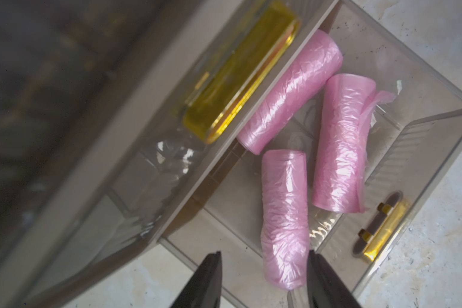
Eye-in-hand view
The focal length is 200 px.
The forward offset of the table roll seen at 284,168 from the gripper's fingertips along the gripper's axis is 5.8 cm.
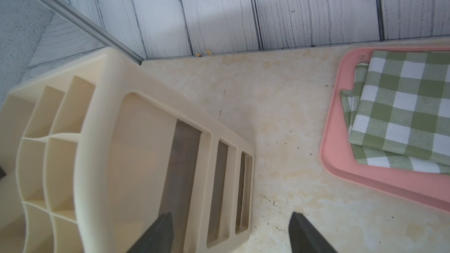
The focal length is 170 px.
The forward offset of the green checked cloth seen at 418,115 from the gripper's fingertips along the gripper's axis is 15.5 cm.
